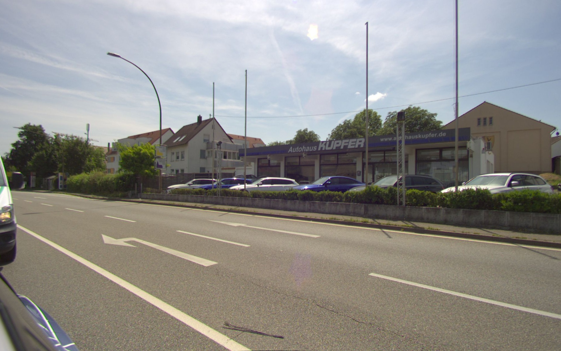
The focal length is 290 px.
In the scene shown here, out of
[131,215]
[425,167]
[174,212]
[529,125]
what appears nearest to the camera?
[131,215]

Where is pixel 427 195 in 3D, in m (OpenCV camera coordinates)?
(4.80, 0.65, 9.26)

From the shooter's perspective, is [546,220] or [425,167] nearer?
[546,220]

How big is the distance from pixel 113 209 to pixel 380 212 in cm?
1375

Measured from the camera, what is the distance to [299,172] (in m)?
36.9

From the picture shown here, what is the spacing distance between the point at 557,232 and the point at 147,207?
57.4ft

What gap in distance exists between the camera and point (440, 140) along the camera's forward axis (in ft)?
58.1

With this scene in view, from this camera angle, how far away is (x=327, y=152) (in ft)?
74.0

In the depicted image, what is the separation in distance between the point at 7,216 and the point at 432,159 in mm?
21919

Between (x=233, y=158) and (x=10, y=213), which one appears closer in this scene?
(x=10, y=213)

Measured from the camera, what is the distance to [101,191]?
95.1 feet

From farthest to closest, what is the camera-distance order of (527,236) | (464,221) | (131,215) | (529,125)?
(529,125), (131,215), (464,221), (527,236)

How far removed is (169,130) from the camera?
66.5 metres

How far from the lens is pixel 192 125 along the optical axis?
5400 centimetres

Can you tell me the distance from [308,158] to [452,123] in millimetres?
35434

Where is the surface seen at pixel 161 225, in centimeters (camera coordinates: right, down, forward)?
(-376, 162, 953)

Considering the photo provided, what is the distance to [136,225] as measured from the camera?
9962 millimetres

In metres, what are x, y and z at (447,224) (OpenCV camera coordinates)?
(4.99, 1.42, 8.50)

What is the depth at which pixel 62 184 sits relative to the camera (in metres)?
48.9

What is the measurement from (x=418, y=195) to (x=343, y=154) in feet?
51.7

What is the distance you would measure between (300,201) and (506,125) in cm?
4662

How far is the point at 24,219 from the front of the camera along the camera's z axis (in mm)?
12043

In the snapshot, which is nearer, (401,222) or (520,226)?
(520,226)
